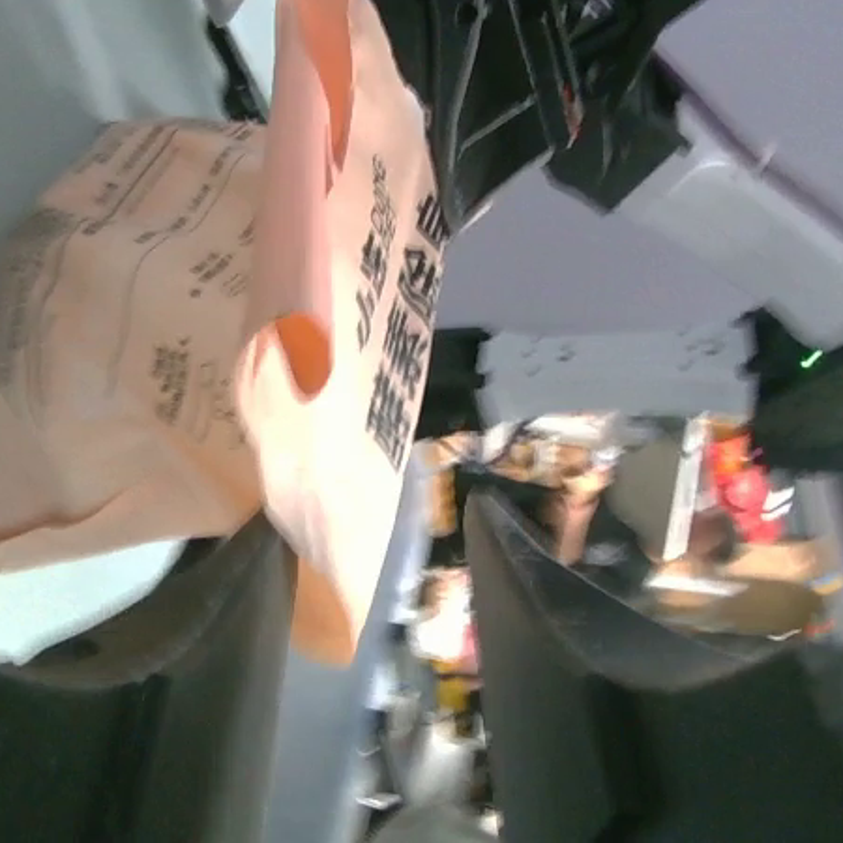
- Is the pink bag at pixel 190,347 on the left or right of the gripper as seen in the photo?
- The answer is left.
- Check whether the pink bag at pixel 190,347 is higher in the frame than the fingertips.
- Yes.
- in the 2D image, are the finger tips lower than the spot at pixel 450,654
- No.
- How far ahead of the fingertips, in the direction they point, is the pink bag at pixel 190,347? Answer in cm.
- Approx. 6.0 cm.
